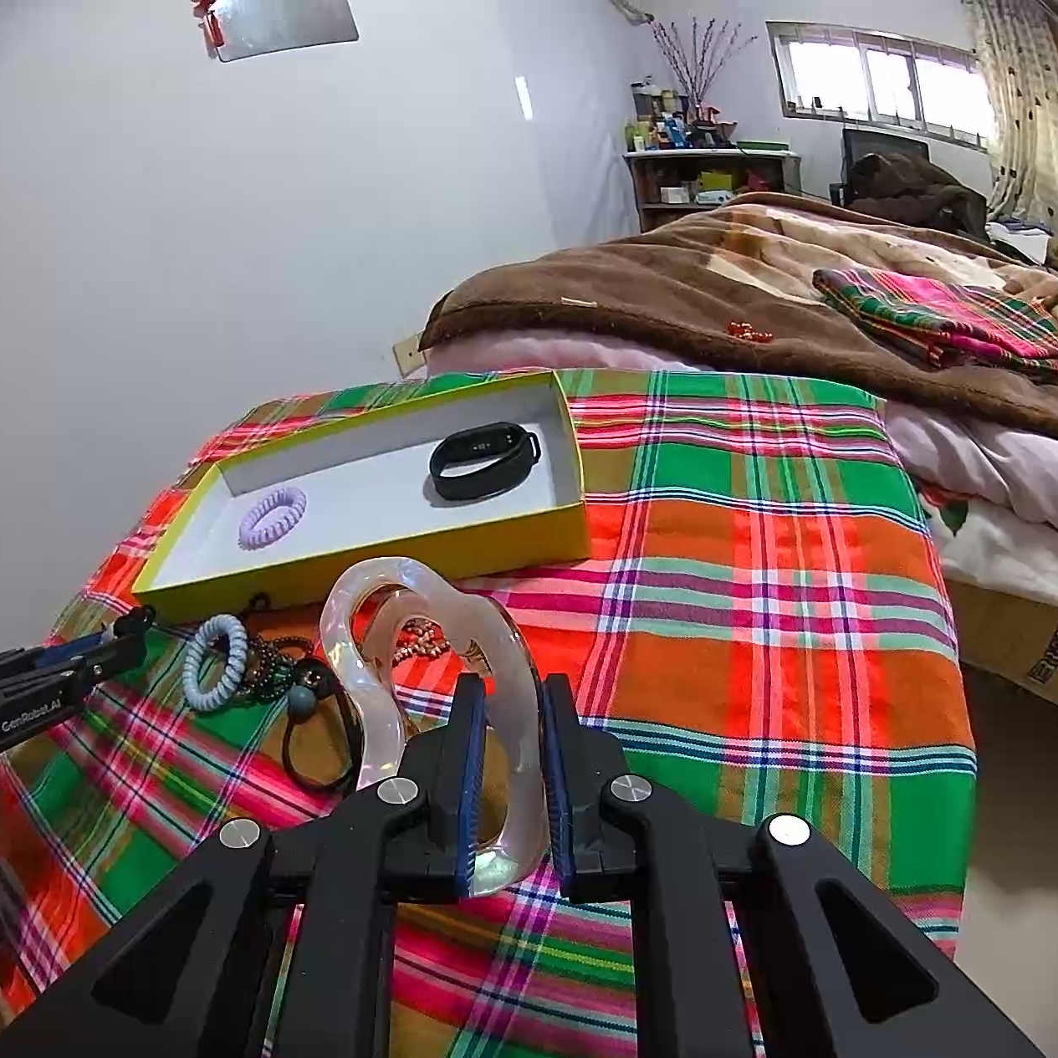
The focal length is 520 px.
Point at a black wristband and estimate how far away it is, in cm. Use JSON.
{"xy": [518, 451], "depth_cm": 28.8}
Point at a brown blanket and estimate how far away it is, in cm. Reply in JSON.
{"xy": [671, 288], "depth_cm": 51.6}
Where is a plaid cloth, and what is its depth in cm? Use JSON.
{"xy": [754, 621], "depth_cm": 19.2}
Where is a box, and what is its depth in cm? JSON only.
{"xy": [360, 469], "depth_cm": 35.3}
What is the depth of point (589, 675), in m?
0.194
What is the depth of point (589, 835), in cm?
7.0
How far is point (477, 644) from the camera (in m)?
0.118
